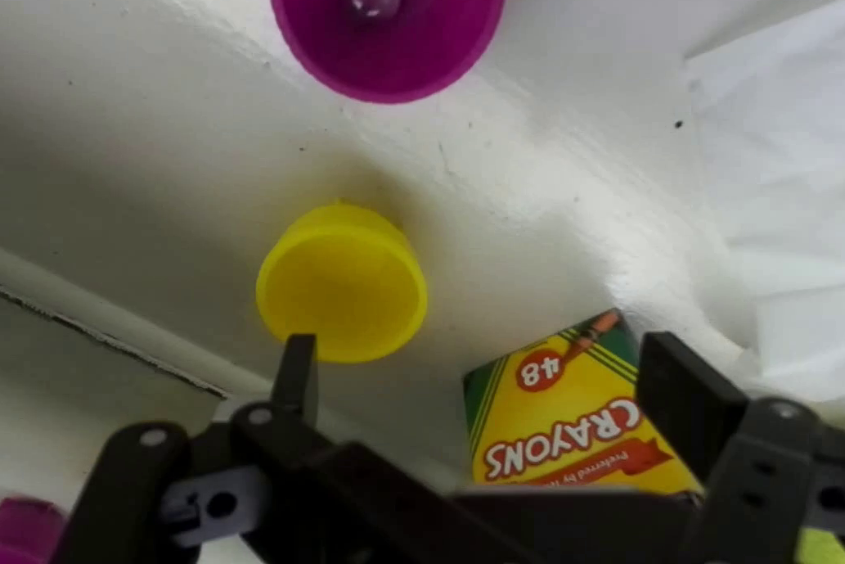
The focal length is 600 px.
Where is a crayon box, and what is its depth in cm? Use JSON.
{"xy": [562, 431], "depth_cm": 21.7}
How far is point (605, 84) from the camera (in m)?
0.189
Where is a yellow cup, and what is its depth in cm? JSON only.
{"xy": [340, 286], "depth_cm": 20.7}
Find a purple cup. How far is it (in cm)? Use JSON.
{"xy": [387, 57], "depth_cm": 16.7}
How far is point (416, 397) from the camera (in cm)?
27.9
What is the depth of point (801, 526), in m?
0.080
